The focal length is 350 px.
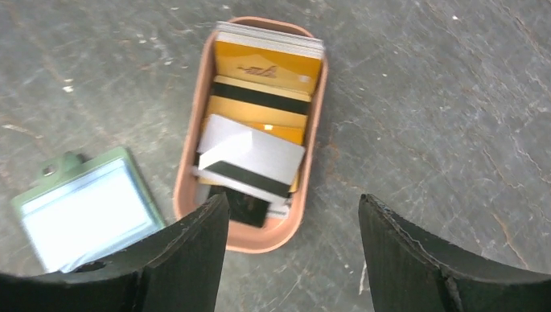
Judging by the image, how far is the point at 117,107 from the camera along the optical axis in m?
0.325

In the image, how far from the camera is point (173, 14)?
33.5 centimetres

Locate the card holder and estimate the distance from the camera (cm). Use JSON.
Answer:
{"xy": [86, 209], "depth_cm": 30.6}

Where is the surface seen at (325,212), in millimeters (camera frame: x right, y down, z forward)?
(47, 52, 317)

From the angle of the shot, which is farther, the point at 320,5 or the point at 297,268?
the point at 320,5

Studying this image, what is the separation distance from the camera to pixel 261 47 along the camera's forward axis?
0.900ft

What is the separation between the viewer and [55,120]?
0.323 meters

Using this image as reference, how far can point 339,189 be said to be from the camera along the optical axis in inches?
12.59

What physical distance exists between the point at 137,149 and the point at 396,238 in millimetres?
279

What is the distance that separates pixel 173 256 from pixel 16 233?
0.999ft

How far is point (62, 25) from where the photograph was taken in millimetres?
333

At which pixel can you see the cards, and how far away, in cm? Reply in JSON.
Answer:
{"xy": [259, 121], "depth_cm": 30.5}

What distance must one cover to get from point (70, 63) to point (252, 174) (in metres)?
0.197

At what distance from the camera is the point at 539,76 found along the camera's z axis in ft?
1.099

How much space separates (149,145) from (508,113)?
0.347 m

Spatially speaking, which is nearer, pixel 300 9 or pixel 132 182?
pixel 132 182

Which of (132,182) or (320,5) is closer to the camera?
(132,182)

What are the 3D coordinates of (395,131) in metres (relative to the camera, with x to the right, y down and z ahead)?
(0.115, -0.023, 0.327)

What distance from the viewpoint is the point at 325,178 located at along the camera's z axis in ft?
1.052
